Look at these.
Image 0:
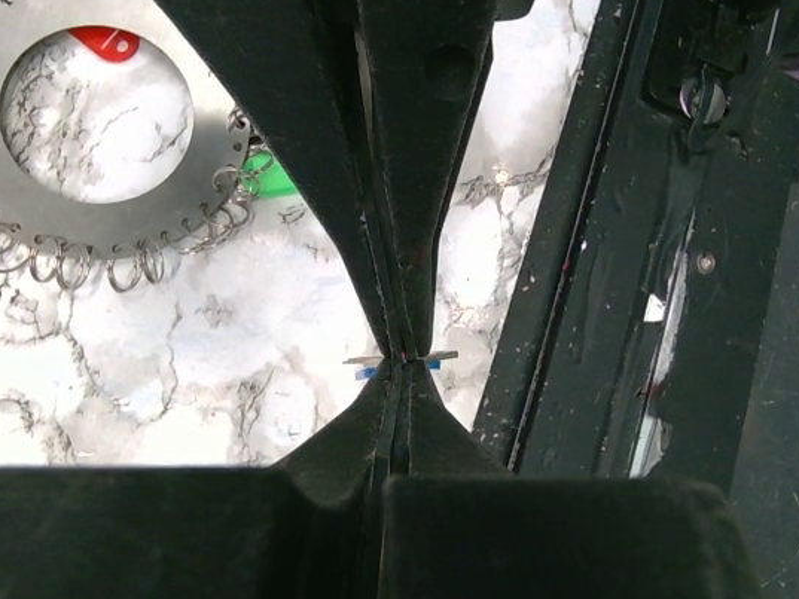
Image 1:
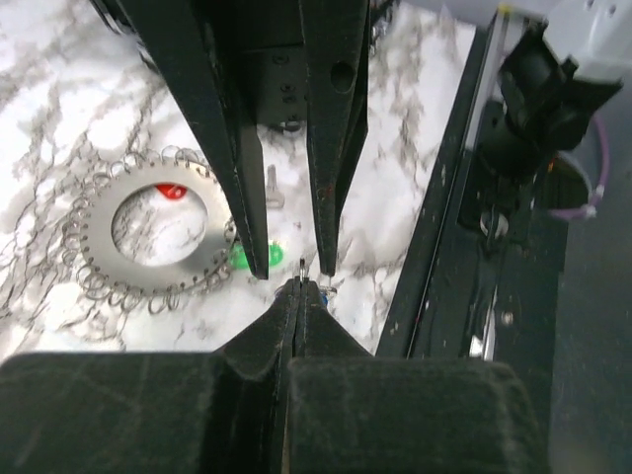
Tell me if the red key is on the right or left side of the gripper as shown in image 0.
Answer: left
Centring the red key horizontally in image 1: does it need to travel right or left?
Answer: right
